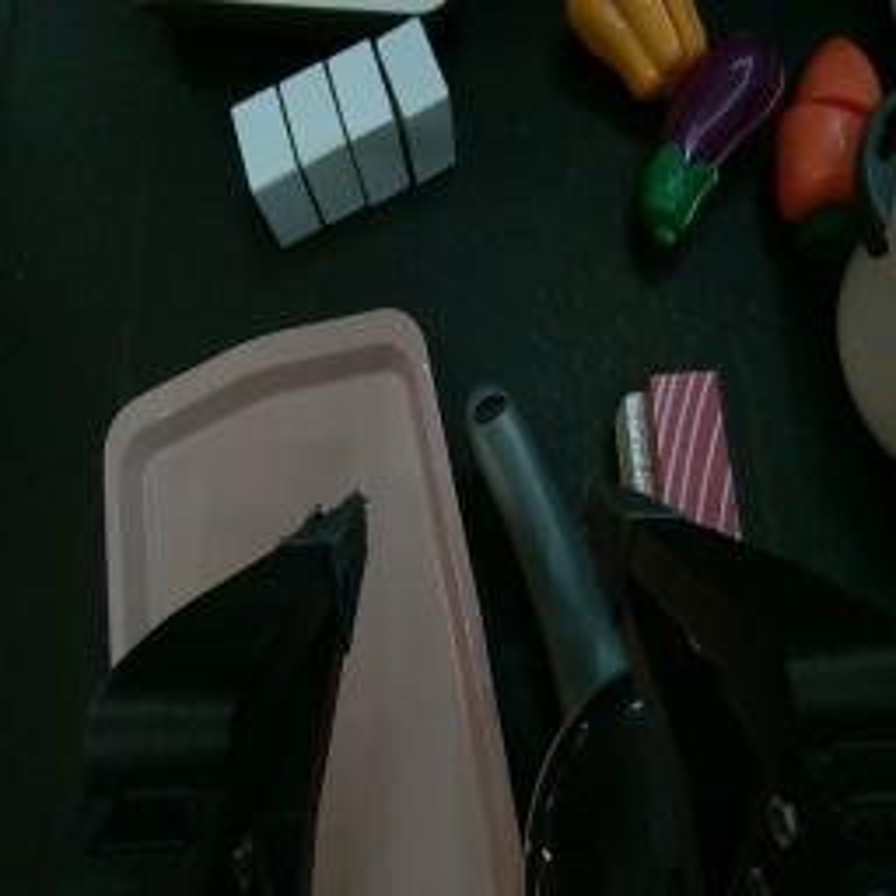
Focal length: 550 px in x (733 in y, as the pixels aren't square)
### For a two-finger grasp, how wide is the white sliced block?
2.1 cm

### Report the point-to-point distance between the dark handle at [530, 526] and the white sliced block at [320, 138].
15.3 cm

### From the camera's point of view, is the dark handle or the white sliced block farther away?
the white sliced block

